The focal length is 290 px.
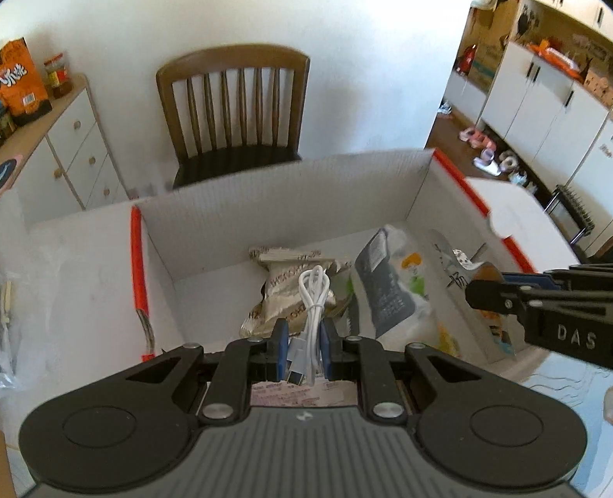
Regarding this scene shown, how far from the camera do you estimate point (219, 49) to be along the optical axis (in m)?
0.673

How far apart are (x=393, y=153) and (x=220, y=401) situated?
0.806 ft

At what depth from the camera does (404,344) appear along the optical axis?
0.584 ft

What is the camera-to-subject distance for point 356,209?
0.294 m

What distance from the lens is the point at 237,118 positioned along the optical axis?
89.2cm

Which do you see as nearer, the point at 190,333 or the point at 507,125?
the point at 190,333

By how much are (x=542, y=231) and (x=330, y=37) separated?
0.799 m

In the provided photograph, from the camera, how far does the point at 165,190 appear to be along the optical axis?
106.2 cm

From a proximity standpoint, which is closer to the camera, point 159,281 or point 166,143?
point 159,281

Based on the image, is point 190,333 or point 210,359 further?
point 190,333

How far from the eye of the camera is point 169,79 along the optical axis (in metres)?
0.665

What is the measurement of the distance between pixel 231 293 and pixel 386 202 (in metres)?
0.185

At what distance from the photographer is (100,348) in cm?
22.0

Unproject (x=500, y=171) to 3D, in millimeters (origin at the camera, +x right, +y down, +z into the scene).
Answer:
(1493, -601, 1824)

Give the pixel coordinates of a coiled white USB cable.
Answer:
(314, 299)

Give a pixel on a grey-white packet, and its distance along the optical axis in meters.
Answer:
[388, 284], 0.195 meters

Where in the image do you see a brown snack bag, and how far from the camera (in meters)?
(282, 284), 0.238 meters

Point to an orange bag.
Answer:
(18, 82)

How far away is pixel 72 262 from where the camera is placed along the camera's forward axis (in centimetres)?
27.0

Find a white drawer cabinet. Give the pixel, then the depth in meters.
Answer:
(74,152), 0.582 meters

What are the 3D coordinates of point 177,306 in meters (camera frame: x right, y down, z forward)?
(-0.123, 0.054, 0.256)

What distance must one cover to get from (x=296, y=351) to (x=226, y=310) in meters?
0.146

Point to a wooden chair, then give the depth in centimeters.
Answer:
(232, 57), 70.7 centimeters
